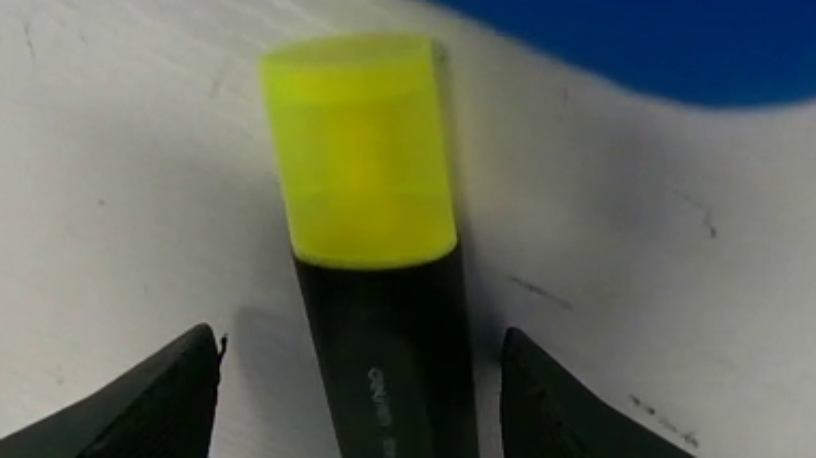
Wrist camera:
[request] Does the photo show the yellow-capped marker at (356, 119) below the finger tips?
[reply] No.
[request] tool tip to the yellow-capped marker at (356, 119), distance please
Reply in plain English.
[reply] Looks like 0.047 metres.
